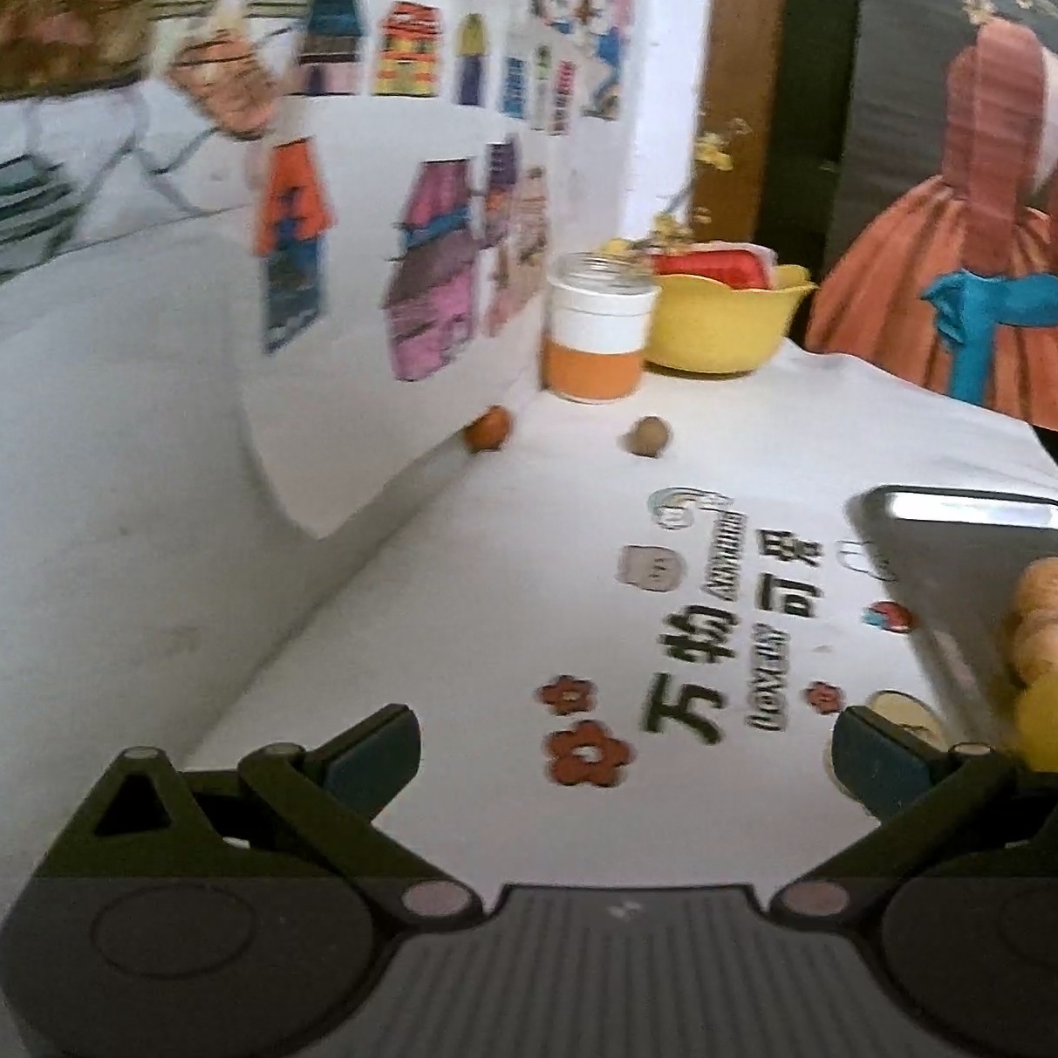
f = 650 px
What gripper opening do I need for the orange-and-white jar at pixel (598, 301)? Tell me briefly.

Maybe 76 mm.

Compare the orange-and-white jar at pixel (598, 301) with the tray at pixel (957, 553): which one is closer to the camera? Tell me briefly.

Going with the tray.

